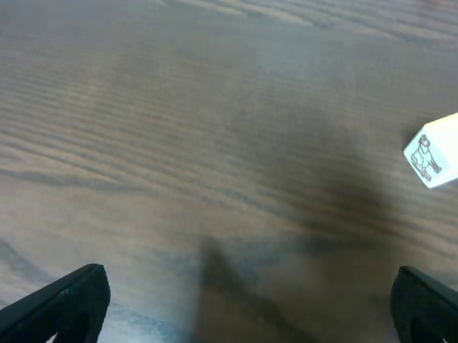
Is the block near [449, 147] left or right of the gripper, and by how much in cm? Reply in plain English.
Estimate: 11.4 centimeters right.
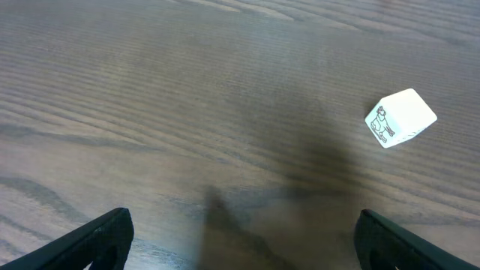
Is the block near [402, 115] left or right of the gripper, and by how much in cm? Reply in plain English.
Estimate: 11.5 centimeters right.
